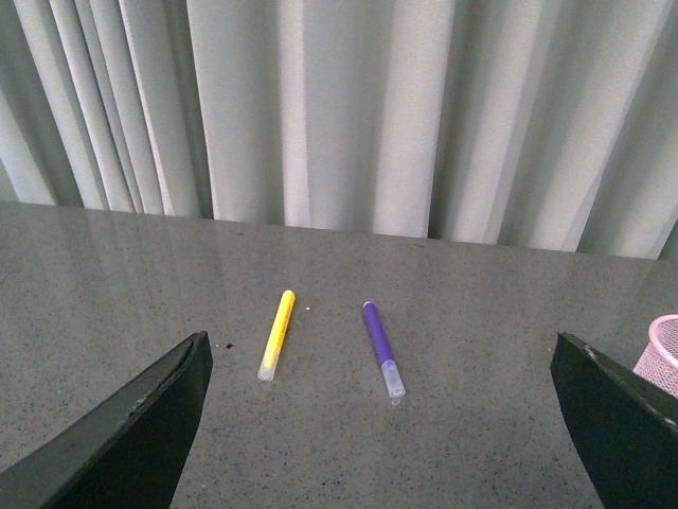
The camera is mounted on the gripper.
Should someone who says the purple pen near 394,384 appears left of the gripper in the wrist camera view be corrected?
Yes.
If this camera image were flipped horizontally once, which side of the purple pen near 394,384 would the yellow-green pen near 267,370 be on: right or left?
Right.
